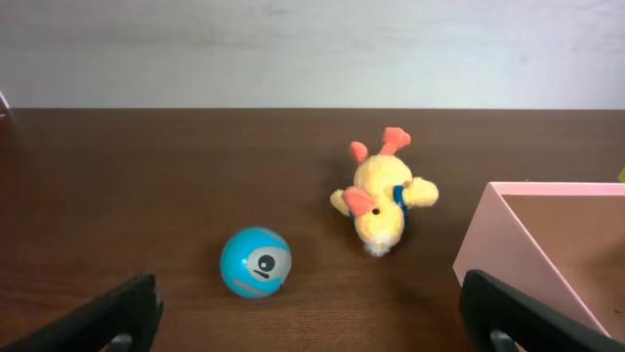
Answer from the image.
Query: i need the depth for the blue ball at (256, 262)
A: 9.5 in
B: 4.9 in
C: 36.3 in
D: 18.6 in
Result: A
Query: I'm wondering how far the blue ball at (256, 262) is from the spot at pixel (565, 69).
A: 55.1 in
B: 27.1 in
Result: B
Query: camera to the yellow plush duck at (380, 201) distance pls
A: 8.5 in
B: 12.3 in
Result: B
Query: What is the depth value of the spot at pixel (323, 132)?
A: 21.0 in
B: 11.9 in
Result: A
